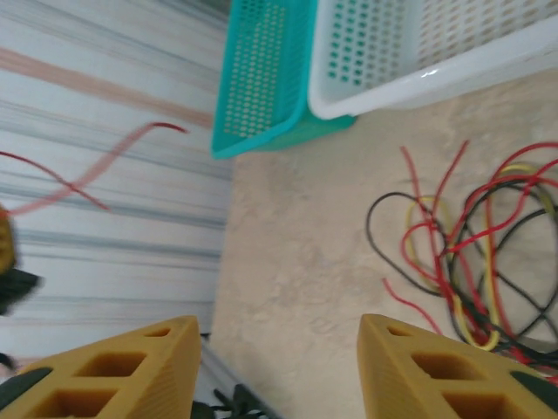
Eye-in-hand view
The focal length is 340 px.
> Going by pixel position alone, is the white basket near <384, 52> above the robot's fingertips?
Yes.
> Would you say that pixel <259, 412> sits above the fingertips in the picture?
No.
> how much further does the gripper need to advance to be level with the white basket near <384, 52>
Approximately 312 millimetres.
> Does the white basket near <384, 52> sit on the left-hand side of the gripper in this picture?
No.
